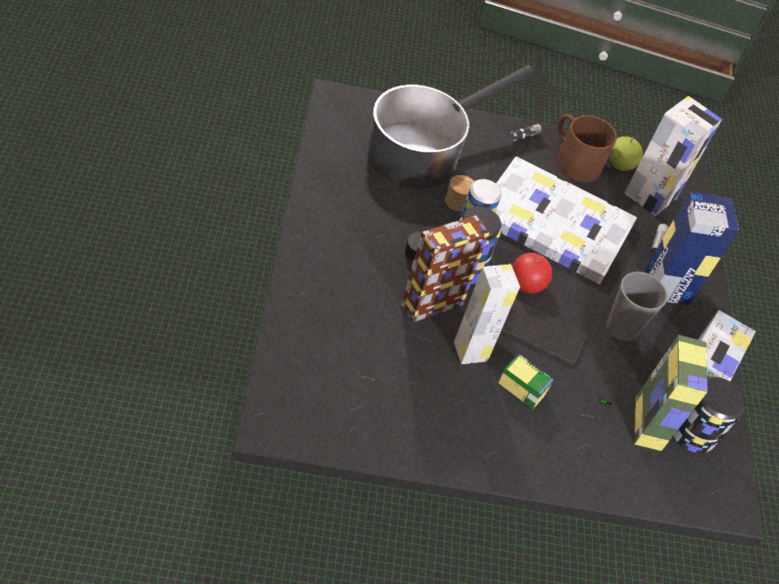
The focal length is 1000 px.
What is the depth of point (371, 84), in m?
3.038
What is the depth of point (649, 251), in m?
1.775
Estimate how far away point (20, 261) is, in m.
2.422
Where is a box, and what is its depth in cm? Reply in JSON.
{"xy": [693, 245], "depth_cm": 159.2}
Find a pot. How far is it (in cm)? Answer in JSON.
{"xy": [426, 130], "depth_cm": 186.5}
